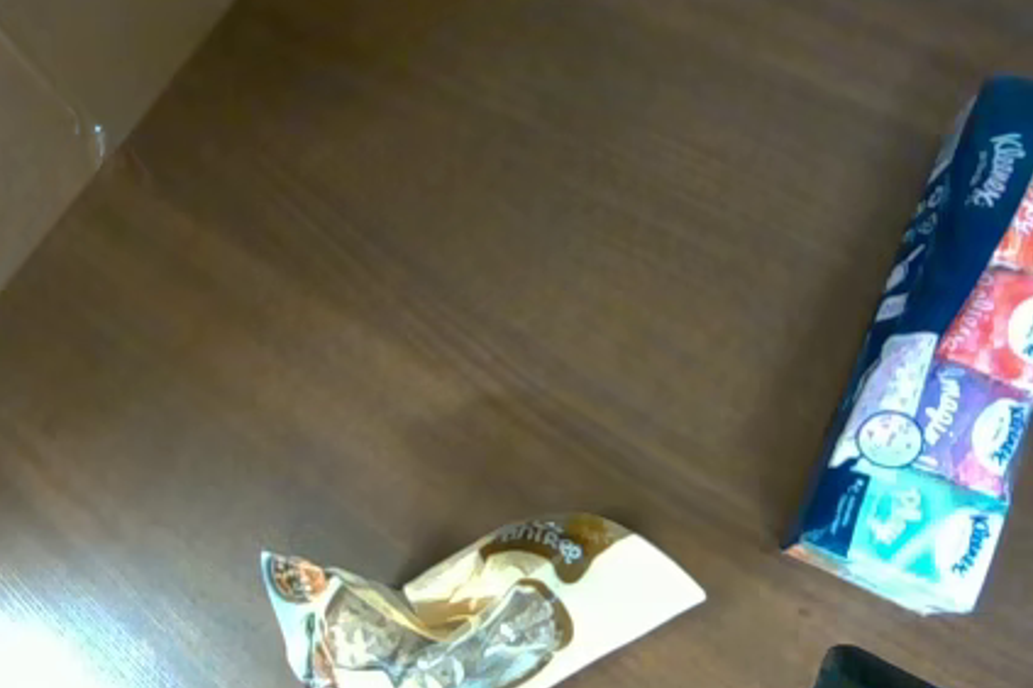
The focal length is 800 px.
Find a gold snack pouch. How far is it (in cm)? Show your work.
Position in the image: (421, 659)
Endpoints: (302, 683), (678, 568)
Span in pixels = sqrt((678 - 302)^2 + (683 - 568)^2) = 393 px
Real span: about 19.6 cm
Depth = focal length * real span / span in pixels = 800 * 19.6 / 393 = 39.9 cm
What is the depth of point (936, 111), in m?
0.460
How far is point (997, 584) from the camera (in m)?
0.385
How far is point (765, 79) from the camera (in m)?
0.490
